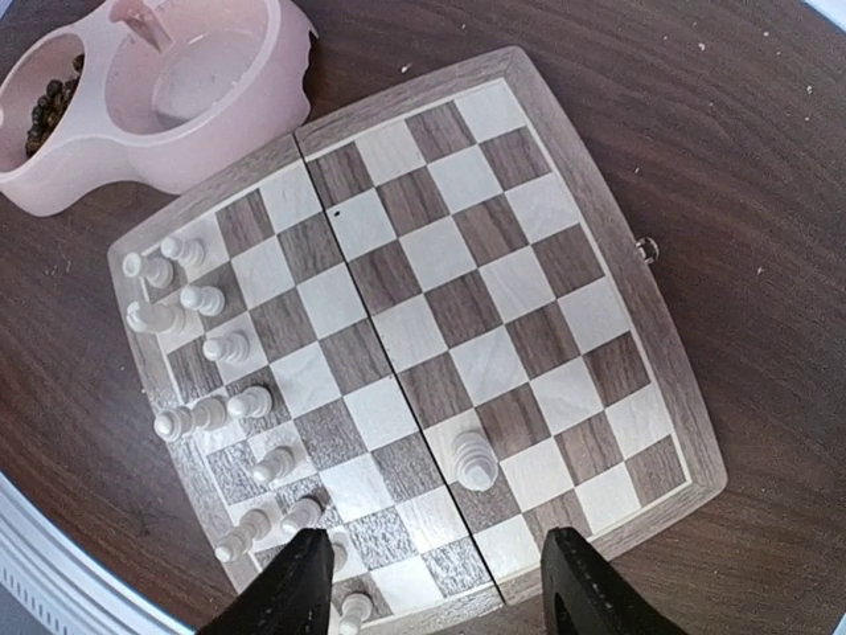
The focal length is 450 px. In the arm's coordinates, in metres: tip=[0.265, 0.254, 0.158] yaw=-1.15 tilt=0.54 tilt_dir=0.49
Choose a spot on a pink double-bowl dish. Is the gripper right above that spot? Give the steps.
Pink double-bowl dish: pixel (192, 82)
Spot straight below the gripper: (447, 455)
Offset right in the image ≈ -0.170 m
Offset up in the image ≈ 0.238 m
Image right, in the arm's axes = (cos(yaw), sin(yaw)) = (cos(-1.15), sin(-1.15)) = (0.408, -0.913)
Image up, in the arm's axes = (-sin(yaw), cos(yaw)) = (0.913, 0.408)
Move = offset right * image right + offset up * image up = -0.170 * (0.408, -0.913) + 0.238 * (0.913, 0.408) = (0.148, 0.252) m
Goal = tip + move = (0.265, 0.254) + (0.148, 0.252) = (0.413, 0.506) m
Distance to move = sqrt(0.148^2 + 0.252^2) = 0.292 m
Lined up (within 0.02 m)? 0.292 >= 0.02, so no
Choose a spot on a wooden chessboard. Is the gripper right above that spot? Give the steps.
Wooden chessboard: pixel (424, 261)
Spot straight below the gripper: (447, 455)
Offset right in the image ≈ -0.009 m
Offset up in the image ≈ 0.096 m
Image right, in the arm's axes = (cos(yaw), sin(yaw)) = (cos(-1.15), sin(-1.15)) = (0.408, -0.913)
Image up, in the arm's axes = (-sin(yaw), cos(yaw)) = (0.913, 0.408)
Move = offset right * image right + offset up * image up = -0.009 * (0.408, -0.913) + 0.096 * (0.913, 0.408) = (0.084, 0.047) m
Goal = tip + move = (0.265, 0.254) + (0.084, 0.047) = (0.349, 0.301) m
Distance to move = sqrt(0.084^2 + 0.047^2) = 0.096 m
Lined up (within 0.02 m)? 0.096 >= 0.02, so no
